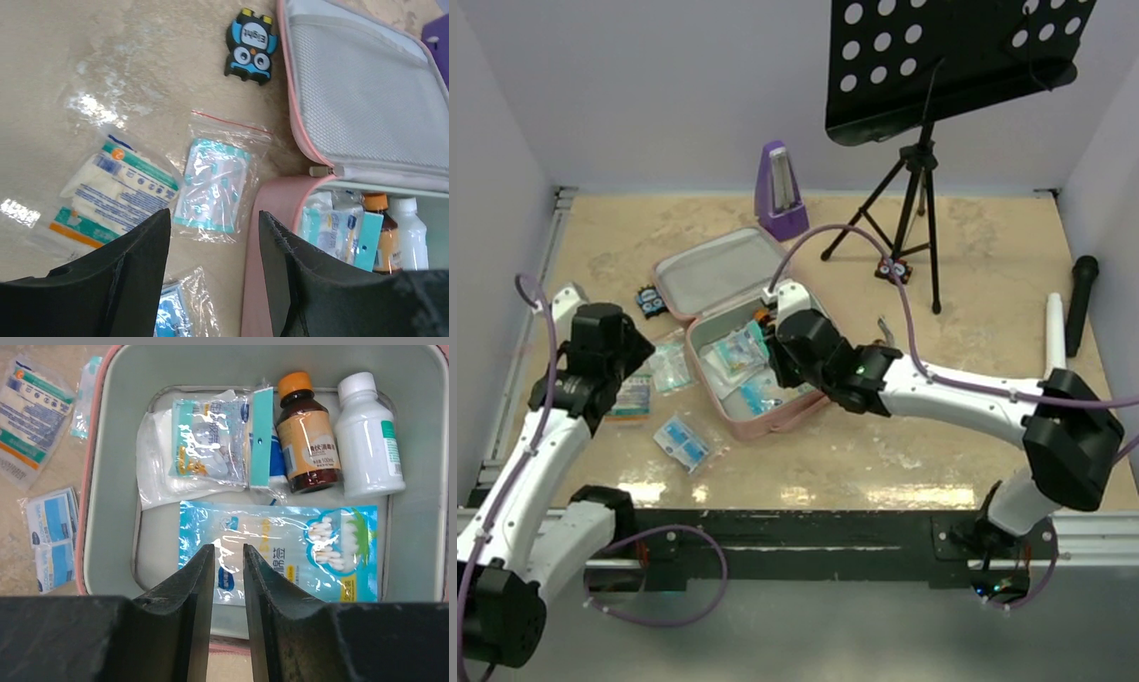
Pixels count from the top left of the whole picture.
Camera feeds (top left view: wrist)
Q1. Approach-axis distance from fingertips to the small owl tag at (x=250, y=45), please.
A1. Approx. 20.4 centimeters

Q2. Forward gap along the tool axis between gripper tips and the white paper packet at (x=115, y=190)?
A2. Approx. 6.7 centimeters

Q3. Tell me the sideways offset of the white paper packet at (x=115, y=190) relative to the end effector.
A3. Left by 9.1 centimeters

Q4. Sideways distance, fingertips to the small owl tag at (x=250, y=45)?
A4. Right by 3.2 centimeters

